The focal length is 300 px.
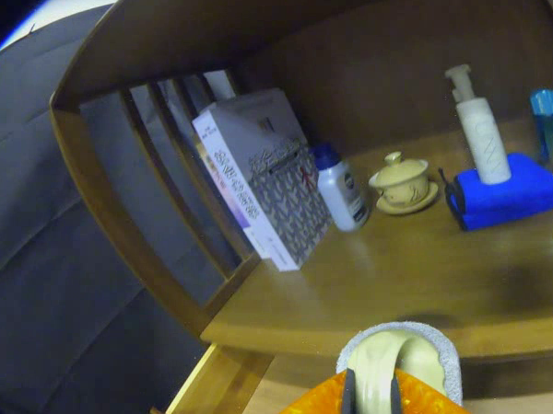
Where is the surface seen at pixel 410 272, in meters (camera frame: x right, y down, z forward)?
(0.123, 0.070, 0.255)

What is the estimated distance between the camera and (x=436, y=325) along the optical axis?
0.178m

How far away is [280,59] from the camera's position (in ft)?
1.469

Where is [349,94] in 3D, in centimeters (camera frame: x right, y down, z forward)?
(9.9, -20.1, 42.5)

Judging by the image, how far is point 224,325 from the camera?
0.326 m

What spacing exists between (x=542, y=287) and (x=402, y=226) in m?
0.201

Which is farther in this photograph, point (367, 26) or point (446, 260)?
point (367, 26)

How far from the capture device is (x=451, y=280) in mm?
215

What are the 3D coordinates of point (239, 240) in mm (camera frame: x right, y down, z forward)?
(-55, 53, 431)

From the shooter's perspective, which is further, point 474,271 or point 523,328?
point 474,271

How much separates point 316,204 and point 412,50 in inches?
11.63

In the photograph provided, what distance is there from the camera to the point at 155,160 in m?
0.367

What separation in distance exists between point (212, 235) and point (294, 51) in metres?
0.344

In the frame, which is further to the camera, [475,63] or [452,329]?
[475,63]

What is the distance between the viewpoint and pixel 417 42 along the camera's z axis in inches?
13.12

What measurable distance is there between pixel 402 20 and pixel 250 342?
19.70 inches

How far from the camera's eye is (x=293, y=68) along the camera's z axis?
0.446 metres

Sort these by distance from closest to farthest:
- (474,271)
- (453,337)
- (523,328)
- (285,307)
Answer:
(523,328), (453,337), (474,271), (285,307)

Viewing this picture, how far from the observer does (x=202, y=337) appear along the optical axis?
1.059ft

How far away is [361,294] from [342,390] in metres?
0.167

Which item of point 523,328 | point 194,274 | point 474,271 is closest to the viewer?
point 523,328

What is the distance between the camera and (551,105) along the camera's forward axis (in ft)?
0.730

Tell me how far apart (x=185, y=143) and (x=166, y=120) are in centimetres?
4.8
